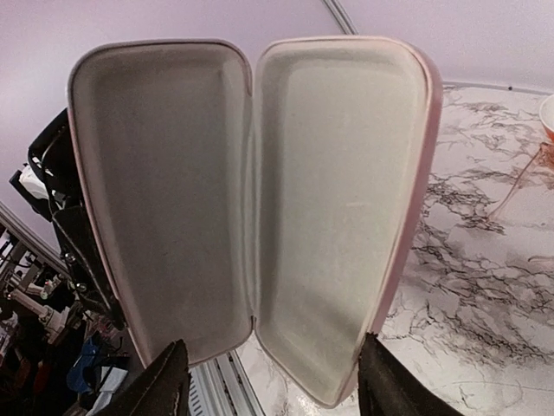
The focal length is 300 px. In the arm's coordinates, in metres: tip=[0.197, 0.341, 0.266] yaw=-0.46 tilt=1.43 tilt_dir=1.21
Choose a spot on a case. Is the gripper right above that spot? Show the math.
Case: at (258, 211)
Spot straight below the gripper: (333, 389)
Offset right in the image ≈ 0.004 m
Offset up in the image ≈ 0.064 m
Image right, in the arm's axes = (cos(yaw), sin(yaw)) = (cos(-0.46), sin(-0.46)) = (0.896, -0.444)
Image up, in the arm's axes = (-sin(yaw), cos(yaw)) = (0.444, 0.896)
Move = offset right × image right + offset up × image up = 0.004 × (0.896, -0.444) + 0.064 × (0.444, 0.896) = (0.032, 0.056) m
Target = tip + move = (0.197, 0.341) + (0.032, 0.056) = (0.229, 0.397) m
Length of the move = √(0.032² + 0.056²) = 0.064 m
Lined up (within 0.02 m)? 0.064 ≥ 0.02, so no
